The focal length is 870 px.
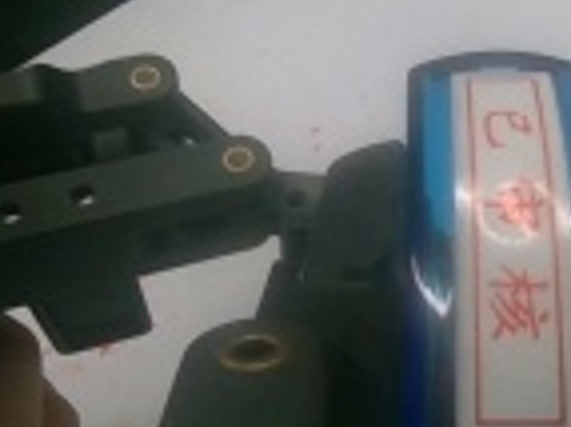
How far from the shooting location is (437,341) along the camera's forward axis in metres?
0.082

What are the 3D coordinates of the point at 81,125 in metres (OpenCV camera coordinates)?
(-0.027, -0.012, 0.126)

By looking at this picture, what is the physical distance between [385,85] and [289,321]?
0.266 meters

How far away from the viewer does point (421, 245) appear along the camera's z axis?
3.42 inches

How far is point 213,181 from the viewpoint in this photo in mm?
112

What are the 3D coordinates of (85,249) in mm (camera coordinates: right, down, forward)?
(-25, 5, 116)

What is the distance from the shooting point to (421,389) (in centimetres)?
8.1

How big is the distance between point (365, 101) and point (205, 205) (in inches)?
8.95

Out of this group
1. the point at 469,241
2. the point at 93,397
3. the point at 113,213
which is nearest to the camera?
the point at 469,241

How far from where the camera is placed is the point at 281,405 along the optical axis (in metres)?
0.067

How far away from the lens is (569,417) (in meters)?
0.078

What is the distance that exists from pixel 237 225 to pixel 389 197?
32 mm

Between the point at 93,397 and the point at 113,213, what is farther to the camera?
the point at 93,397

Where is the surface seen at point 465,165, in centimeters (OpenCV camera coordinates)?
(1.9, -0.5, 9.0)

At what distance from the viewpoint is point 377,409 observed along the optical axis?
0.081m

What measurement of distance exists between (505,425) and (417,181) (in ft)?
0.089

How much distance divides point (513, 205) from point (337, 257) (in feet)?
0.063

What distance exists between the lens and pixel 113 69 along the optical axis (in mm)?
132

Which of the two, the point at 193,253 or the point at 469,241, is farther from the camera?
the point at 193,253

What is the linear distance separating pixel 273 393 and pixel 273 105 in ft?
0.943

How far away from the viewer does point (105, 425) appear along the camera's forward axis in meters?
0.255

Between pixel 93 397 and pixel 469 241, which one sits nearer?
pixel 469 241

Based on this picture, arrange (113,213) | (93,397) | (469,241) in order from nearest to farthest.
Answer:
(469,241), (113,213), (93,397)
